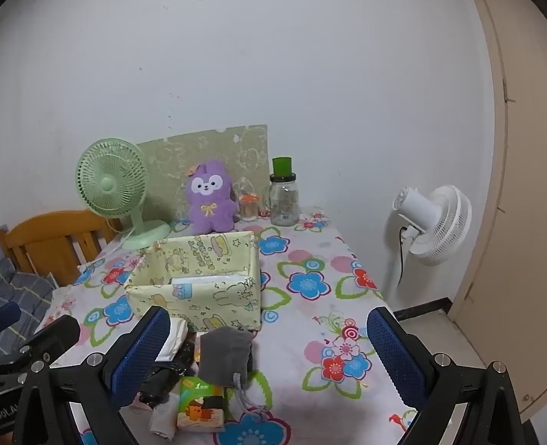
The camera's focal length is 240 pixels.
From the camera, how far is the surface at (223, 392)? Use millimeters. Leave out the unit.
219

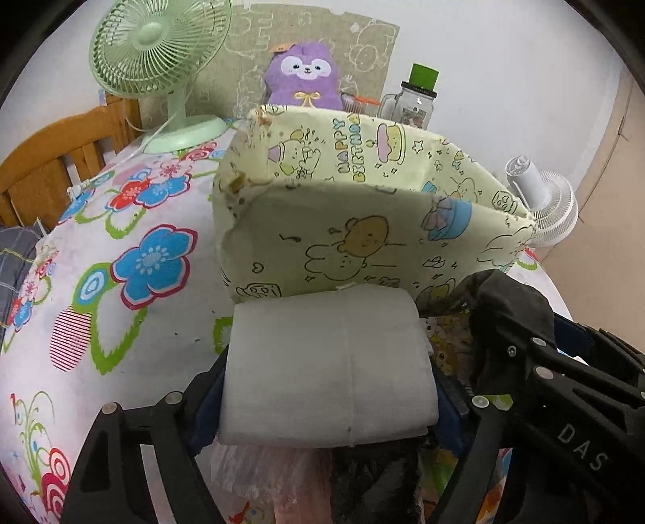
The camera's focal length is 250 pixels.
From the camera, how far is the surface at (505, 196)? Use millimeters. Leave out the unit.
143

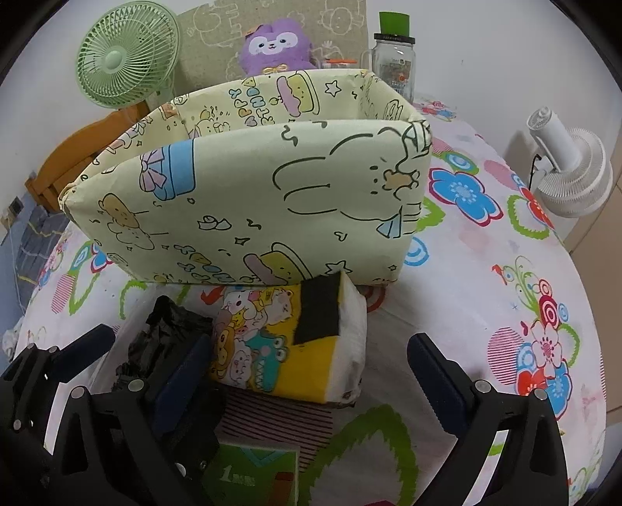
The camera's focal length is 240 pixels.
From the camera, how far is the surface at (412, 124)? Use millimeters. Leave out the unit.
61

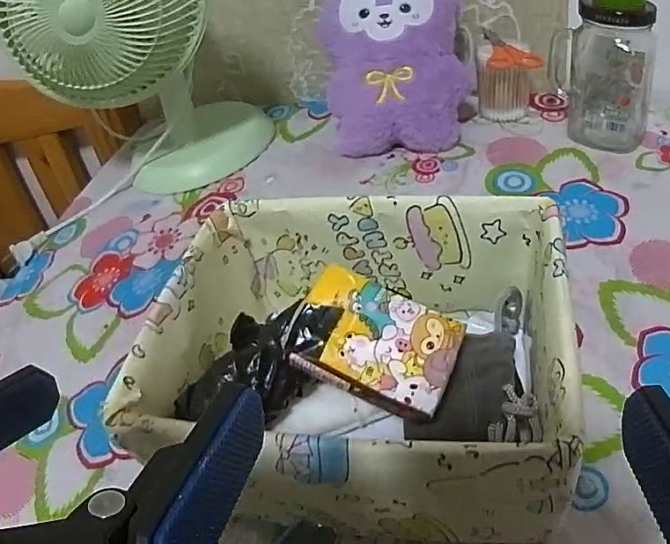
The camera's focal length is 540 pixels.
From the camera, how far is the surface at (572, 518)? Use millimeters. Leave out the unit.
231

